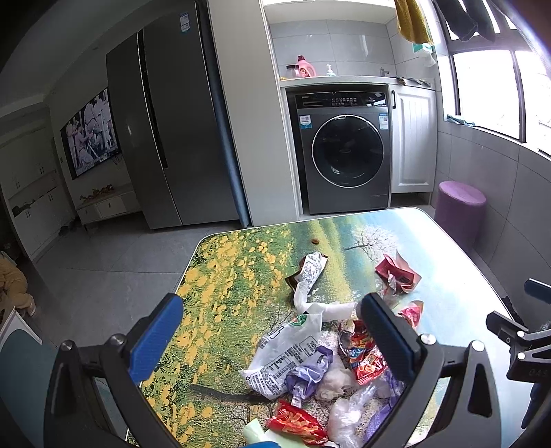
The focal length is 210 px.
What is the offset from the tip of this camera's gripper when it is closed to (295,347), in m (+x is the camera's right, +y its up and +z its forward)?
(0.025, -0.089, 0.073)

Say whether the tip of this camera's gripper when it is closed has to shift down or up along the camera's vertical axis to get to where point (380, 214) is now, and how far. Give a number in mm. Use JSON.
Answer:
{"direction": "up", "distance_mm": 77}

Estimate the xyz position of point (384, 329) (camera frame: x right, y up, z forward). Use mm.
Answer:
(48, -42, 75)

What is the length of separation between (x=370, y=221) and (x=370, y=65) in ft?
5.934

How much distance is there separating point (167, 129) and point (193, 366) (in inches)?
57.10

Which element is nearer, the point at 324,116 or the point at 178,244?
the point at 324,116

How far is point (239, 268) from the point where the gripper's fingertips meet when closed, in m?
0.271

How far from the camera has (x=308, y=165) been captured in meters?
1.282

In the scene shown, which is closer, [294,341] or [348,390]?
[348,390]

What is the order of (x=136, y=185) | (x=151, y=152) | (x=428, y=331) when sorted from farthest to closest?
(x=136, y=185) → (x=151, y=152) → (x=428, y=331)

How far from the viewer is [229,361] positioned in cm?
23.1

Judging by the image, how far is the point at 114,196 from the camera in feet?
6.372

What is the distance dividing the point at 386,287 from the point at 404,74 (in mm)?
1944

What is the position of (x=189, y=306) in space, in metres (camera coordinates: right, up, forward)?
(-0.141, -0.126, 0.326)

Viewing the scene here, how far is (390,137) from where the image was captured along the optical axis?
43.68 inches

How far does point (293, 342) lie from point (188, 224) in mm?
1571

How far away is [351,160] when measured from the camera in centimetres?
122.0

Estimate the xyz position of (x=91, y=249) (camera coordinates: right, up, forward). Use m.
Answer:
(-2.030, -0.192, 1.716)

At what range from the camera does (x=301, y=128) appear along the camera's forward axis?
3.818ft

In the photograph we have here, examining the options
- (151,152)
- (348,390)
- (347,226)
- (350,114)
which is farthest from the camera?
(151,152)

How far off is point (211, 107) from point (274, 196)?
2.324 feet

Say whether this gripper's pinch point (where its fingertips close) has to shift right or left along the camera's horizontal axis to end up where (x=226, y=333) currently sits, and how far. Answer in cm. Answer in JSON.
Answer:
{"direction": "left", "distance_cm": 6.5}

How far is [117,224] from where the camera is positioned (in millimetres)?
2138

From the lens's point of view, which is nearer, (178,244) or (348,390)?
(348,390)

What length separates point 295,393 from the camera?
166 mm

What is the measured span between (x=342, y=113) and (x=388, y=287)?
1.144 metres

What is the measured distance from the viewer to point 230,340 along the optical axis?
0.849ft
